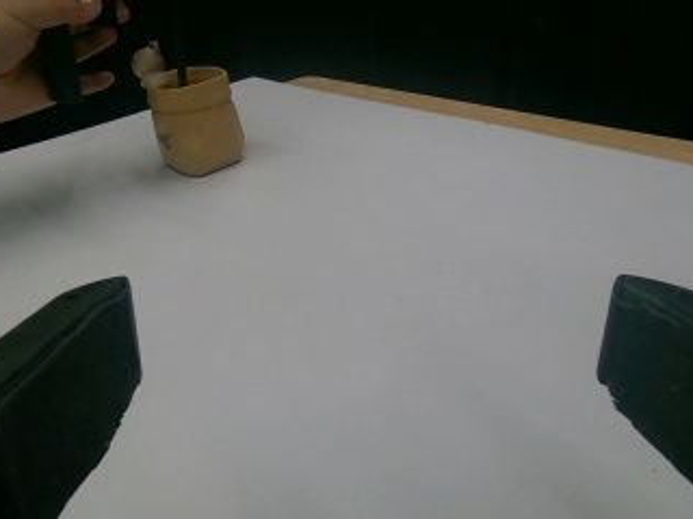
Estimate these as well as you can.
Which sits in front relative to the camera, point (624, 148) or point (345, 416)?
Point (345, 416)

Give me the depth of point (146, 295).
About 276 millimeters

What's the camera depth reading for point (70, 318)?
About 69 millimeters

